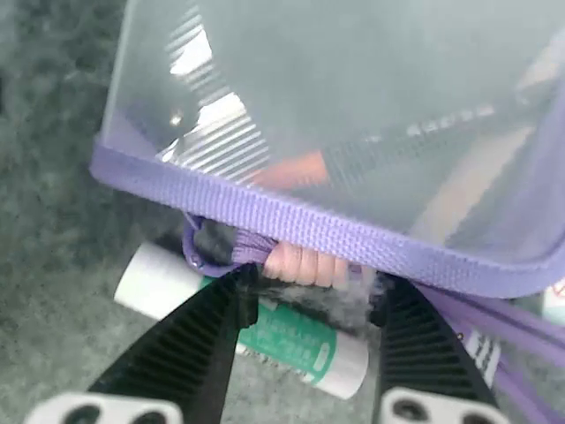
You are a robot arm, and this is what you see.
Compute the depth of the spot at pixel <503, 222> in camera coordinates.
The spot at pixel <503, 222> sits about 13.7 cm away.

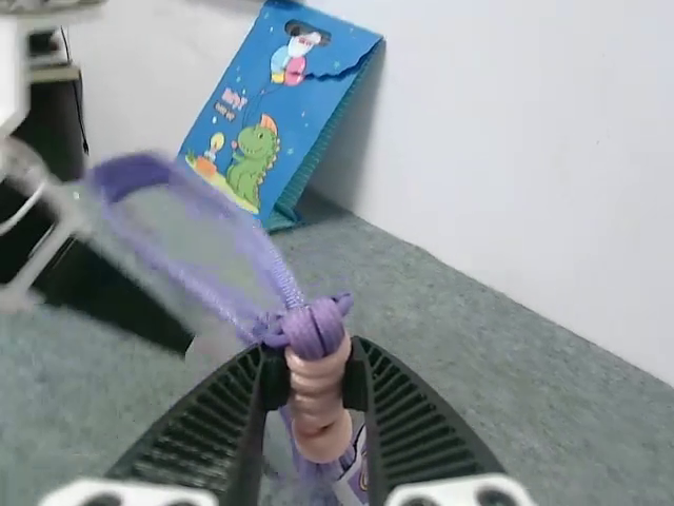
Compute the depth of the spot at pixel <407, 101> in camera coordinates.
The spot at pixel <407, 101> sits about 52.8 cm away.

